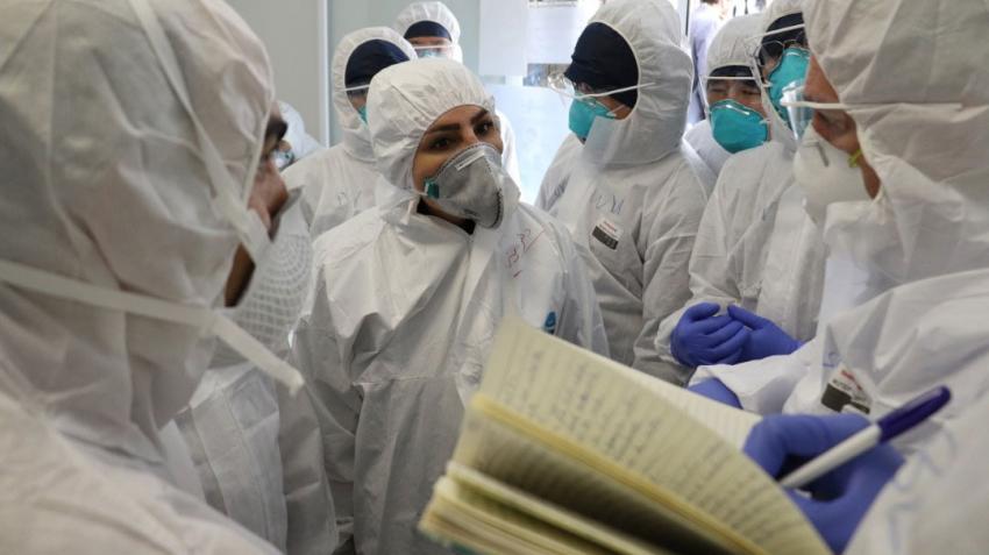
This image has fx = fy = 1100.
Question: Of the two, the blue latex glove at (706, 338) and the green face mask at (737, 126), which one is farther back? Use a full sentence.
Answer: Between the green face mask at (737, 126) and the blue latex glove at (706, 338), the one that lies farther from the camera is the green face mask.

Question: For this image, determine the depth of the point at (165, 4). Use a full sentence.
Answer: The distance between the lens and the point at (165, 4) is 965 millimetres.

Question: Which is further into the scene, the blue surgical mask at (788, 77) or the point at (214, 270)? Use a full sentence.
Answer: Given the blue surgical mask at (788, 77) and the point at (214, 270), the farther one from the lens is the blue surgical mask at (788, 77).

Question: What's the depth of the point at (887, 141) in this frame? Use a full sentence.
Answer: The point at (887, 141) sits 1143 millimetres from the camera.

